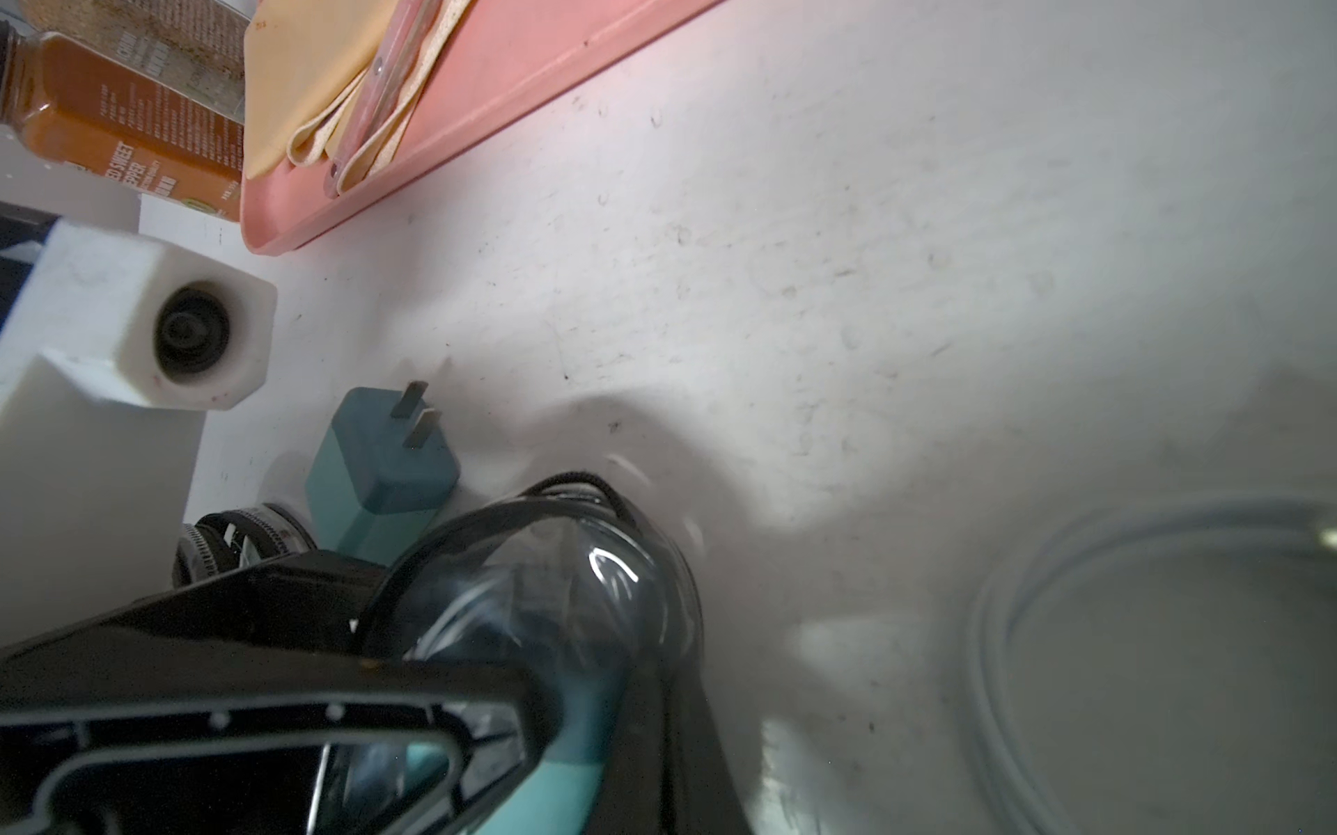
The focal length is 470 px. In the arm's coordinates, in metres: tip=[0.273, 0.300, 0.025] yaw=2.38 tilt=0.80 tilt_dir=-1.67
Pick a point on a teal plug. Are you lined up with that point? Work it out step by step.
Teal plug: at (383, 476)
Spot straight below the gripper: (704, 655)
Gap right in the image ~ -0.095 m
Gap up in the image ~ 0.038 m
Image right, in the arm's axes = (cos(yaw), sin(yaw)) = (cos(2.38), sin(2.38)) = (-0.724, 0.690)
Image up, in the arm's axes = (-sin(yaw), cos(yaw)) = (-0.690, -0.724)
Move = gap right * image right + gap up * image up = -0.095 * (-0.724, 0.690) + 0.038 * (-0.690, -0.724) = (0.043, -0.093) m
Target = tip + move = (0.273, 0.300) + (0.043, -0.093) = (0.316, 0.207) m
Distance to move = sqrt(0.043**2 + (-0.093)**2) = 0.102 m
Lined up (within 0.02 m)? 0.102 >= 0.02, so no
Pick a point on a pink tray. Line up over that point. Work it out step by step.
Pink tray: at (526, 47)
Spot straight below the gripper: (704, 655)
Gap right in the image ~ -0.059 m
Gap up in the image ~ 0.169 m
Image right, in the arm's axes = (cos(yaw), sin(yaw)) = (cos(2.38), sin(2.38)) = (-0.724, 0.690)
Image up, in the arm's axes = (-sin(yaw), cos(yaw)) = (-0.690, -0.724)
Move = gap right * image right + gap up * image up = -0.059 * (-0.724, 0.690) + 0.169 * (-0.690, -0.724) = (-0.074, -0.163) m
Target = tip + move = (0.273, 0.300) + (-0.074, -0.163) = (0.199, 0.137) m
Distance to move = sqrt((-0.074)**2 + (-0.163)**2) = 0.179 m
Lined up to begin with (within 0.02 m)? 0.179 >= 0.02, so no
